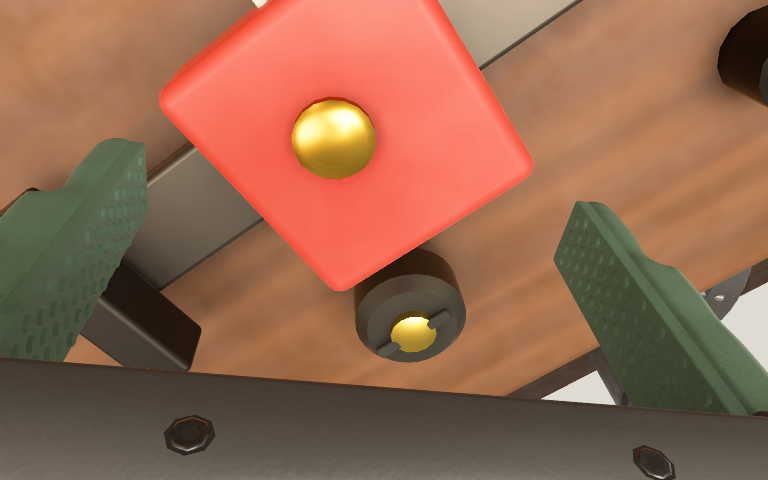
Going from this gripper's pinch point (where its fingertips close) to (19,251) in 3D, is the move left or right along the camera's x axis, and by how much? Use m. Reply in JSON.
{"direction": "left", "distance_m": 0.056}

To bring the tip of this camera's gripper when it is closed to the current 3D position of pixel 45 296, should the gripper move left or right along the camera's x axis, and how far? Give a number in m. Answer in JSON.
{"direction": "left", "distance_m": 0.050}

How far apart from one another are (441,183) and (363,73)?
0.06 m

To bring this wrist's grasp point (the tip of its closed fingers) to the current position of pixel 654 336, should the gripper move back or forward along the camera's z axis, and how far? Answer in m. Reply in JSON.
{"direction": "back", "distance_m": 0.038}

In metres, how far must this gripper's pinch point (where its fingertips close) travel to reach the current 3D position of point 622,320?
0.07

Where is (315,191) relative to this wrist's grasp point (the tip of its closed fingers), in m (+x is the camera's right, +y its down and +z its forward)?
(-0.027, -0.013, 0.110)

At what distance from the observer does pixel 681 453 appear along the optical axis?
0.218 feet

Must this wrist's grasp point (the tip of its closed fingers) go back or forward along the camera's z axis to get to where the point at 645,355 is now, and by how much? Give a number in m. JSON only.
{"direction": "back", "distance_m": 0.035}

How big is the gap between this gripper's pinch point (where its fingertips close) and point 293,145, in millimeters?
103

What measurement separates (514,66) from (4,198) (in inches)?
12.63

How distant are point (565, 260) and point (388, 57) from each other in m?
0.12

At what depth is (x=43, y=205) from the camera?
0.352ft

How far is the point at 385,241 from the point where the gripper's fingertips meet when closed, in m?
0.13

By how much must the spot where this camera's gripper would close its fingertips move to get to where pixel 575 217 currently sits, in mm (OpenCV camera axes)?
(56, 3, 1)

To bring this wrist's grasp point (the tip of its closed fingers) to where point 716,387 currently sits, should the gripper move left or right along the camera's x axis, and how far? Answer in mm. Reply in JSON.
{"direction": "right", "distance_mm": 62}

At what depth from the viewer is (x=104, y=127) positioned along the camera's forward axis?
1.107 feet

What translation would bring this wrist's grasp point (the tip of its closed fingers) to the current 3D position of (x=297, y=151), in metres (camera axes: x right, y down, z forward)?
(-0.032, -0.029, 0.093)

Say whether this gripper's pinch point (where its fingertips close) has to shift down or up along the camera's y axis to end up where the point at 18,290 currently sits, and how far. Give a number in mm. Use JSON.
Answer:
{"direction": "down", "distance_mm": 17}

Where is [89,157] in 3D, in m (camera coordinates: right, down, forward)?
(-0.065, -0.018, 0.127)

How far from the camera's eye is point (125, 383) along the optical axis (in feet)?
0.20
